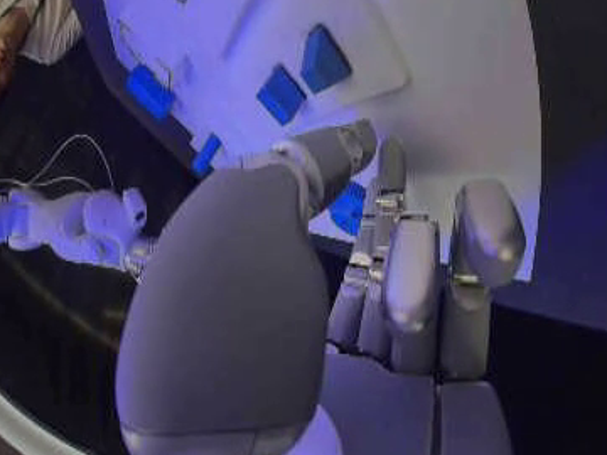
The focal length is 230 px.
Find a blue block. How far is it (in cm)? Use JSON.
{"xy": [326, 66], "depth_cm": 8.7}
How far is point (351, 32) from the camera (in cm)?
8.2
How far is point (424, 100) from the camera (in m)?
0.093
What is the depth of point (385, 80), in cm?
9.1
